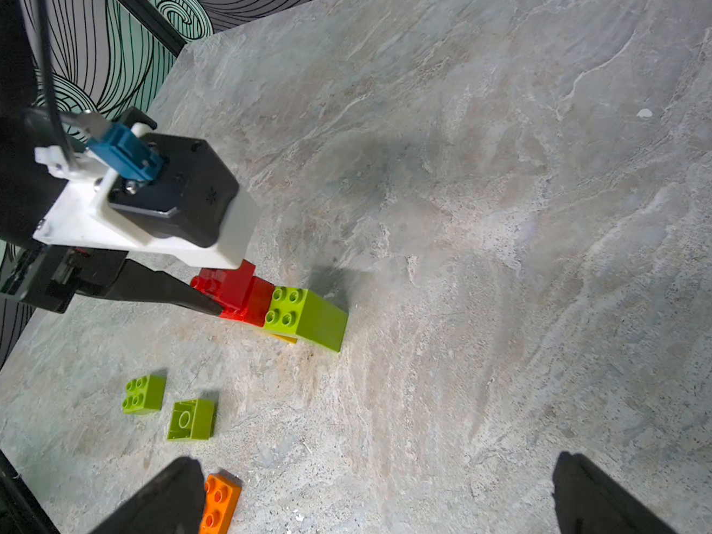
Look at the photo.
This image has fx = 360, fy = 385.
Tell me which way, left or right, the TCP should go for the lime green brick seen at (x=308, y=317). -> left
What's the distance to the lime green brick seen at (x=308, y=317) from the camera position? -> 26.6 centimeters
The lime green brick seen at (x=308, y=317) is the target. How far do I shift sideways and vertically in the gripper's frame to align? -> 4.7 centimeters left, then 6.1 centimeters down
